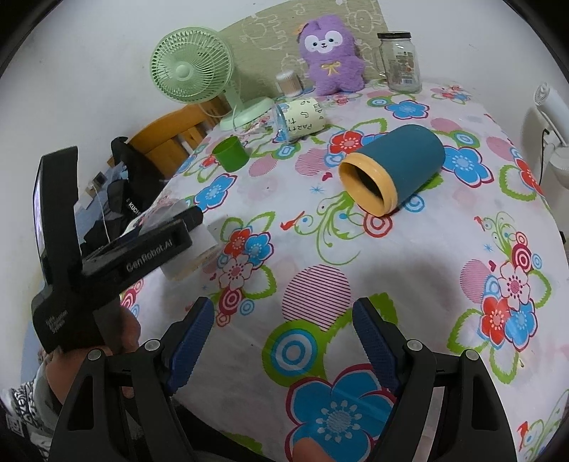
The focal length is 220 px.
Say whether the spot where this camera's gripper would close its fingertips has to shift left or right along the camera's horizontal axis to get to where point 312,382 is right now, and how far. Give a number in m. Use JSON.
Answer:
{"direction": "right", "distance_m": 0.021}

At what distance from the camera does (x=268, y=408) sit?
0.136 metres

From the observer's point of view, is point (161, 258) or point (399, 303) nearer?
point (161, 258)

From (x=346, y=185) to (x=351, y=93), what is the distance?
35.4 centimetres

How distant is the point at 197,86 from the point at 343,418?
2.003 feet

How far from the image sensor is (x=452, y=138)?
211 mm

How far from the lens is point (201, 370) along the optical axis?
174 millimetres

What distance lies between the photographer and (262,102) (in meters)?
0.510

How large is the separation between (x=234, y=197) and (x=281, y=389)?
25.8 cm

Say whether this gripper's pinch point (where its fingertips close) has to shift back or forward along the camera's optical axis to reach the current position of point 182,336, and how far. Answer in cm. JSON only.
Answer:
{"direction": "back", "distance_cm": 5.0}

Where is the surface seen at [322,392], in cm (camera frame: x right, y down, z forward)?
(2.9, 10.8, 13.1)

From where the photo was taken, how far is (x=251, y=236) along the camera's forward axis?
0.250m

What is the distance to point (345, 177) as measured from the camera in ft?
0.691

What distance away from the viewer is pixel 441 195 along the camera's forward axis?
176 mm

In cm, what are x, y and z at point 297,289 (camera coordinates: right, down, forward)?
(1.3, 4.0, 18.9)

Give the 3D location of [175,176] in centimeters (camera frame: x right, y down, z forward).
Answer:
(-27.0, -17.0, 48.7)

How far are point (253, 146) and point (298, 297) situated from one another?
0.319 meters

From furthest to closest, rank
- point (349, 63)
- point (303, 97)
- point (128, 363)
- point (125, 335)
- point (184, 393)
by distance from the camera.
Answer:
point (303, 97) → point (349, 63) → point (184, 393) → point (125, 335) → point (128, 363)

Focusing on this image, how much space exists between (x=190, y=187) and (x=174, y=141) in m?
0.579

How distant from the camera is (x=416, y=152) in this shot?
6.34 inches

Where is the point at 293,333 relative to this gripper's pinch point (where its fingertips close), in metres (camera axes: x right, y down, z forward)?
(0.008, 0.036, 0.038)

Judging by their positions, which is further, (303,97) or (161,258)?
(303,97)

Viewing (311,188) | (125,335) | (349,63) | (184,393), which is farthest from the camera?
(349,63)

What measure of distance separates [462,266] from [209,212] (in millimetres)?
322

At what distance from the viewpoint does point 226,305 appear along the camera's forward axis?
0.682 feet

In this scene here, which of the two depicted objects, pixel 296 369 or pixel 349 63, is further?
pixel 349 63

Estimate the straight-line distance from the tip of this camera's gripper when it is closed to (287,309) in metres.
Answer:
0.056
